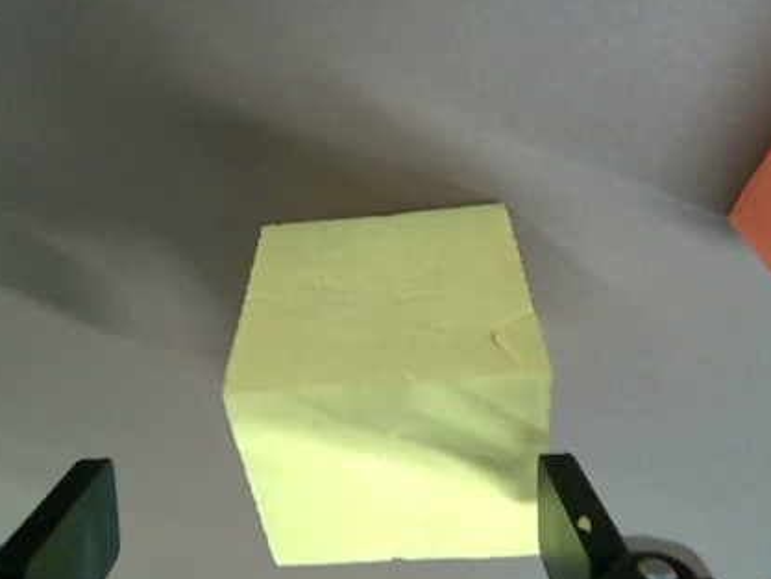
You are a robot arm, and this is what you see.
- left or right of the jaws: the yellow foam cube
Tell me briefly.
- Right, as far as I can tell.
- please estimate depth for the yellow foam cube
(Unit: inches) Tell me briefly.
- Somewhere near 5.2 in.
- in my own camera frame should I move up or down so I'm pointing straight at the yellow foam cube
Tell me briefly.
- That's a move up.
